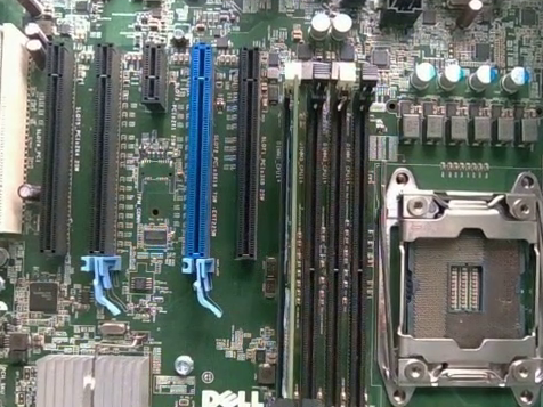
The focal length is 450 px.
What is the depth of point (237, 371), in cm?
19.4
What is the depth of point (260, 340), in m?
0.195
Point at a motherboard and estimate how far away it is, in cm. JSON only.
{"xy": [162, 343], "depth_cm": 19.4}
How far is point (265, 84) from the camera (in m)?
0.198
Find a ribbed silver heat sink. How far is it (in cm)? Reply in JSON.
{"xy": [91, 406], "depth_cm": 18.5}
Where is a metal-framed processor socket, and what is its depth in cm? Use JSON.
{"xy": [467, 286], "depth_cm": 19.5}
